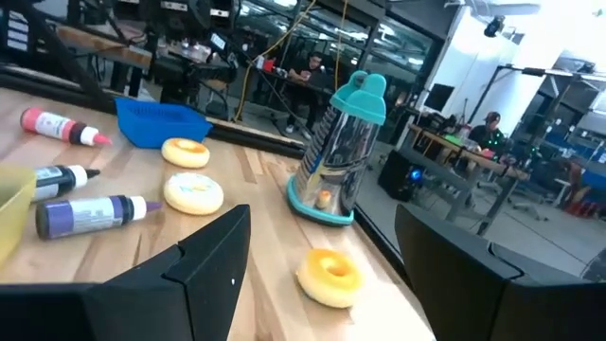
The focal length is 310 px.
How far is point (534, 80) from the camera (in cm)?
385.2
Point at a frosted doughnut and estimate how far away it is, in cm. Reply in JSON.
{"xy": [192, 192], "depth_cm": 41.4}
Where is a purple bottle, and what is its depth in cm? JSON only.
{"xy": [70, 217], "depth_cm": 29.5}
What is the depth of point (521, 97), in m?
3.945
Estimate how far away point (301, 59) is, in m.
4.361
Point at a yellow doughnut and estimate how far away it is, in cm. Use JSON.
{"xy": [329, 275], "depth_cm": 35.5}
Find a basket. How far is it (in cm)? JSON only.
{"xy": [152, 122], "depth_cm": 53.5}
